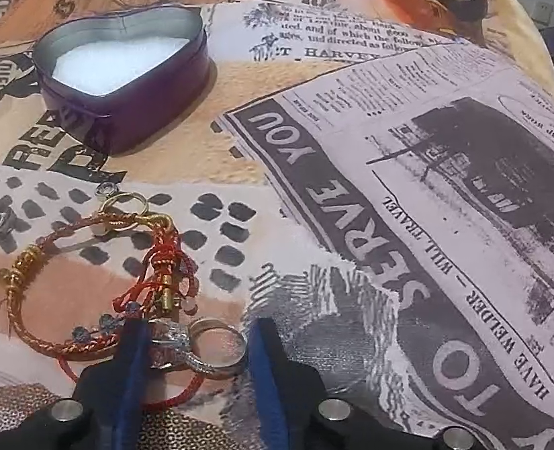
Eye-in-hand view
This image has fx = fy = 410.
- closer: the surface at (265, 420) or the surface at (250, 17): the surface at (265, 420)
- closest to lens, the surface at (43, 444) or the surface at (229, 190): the surface at (43, 444)
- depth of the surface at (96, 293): 5.2 inches
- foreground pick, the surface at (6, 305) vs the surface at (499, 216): the surface at (6, 305)
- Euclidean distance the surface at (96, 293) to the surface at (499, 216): 6.2 inches
